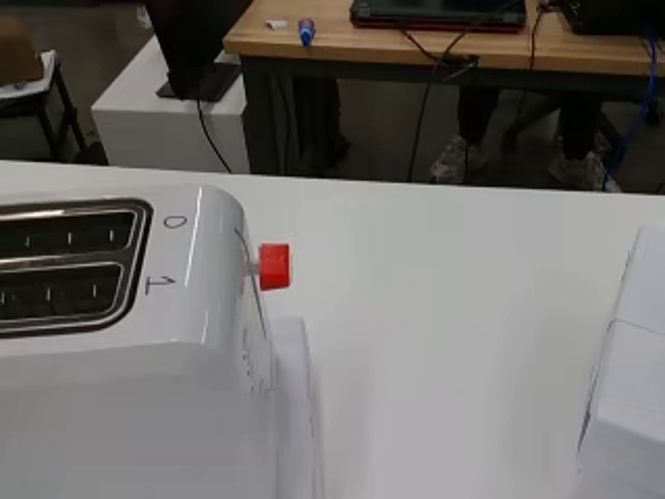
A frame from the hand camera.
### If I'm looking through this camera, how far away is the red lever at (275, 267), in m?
It's about 0.400 m away.

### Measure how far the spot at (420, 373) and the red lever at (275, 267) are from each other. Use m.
Approximately 0.238 m.

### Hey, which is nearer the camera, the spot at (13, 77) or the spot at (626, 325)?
Should be the spot at (626, 325).

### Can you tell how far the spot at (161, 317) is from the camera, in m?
It's about 0.316 m away.

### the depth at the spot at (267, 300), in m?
Roughly 0.655 m.

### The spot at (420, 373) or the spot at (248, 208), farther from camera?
It would be the spot at (248, 208).

